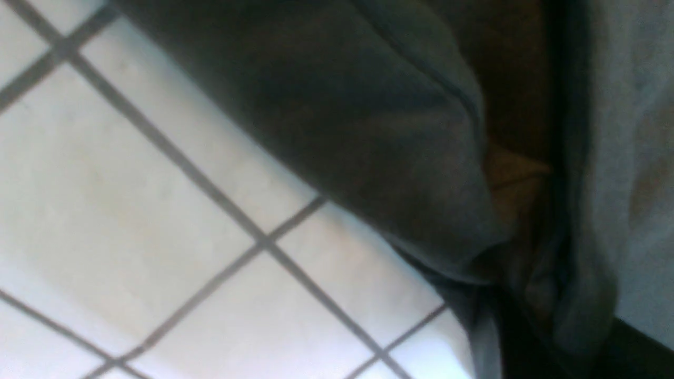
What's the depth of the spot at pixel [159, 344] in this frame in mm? 103 mm
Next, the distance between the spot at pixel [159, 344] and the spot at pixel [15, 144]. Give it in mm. 49 mm
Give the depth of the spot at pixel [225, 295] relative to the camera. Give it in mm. 103 mm
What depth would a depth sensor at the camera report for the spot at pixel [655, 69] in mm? 107 mm
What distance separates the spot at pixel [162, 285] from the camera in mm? 97 mm
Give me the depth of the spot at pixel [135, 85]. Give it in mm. 79 mm
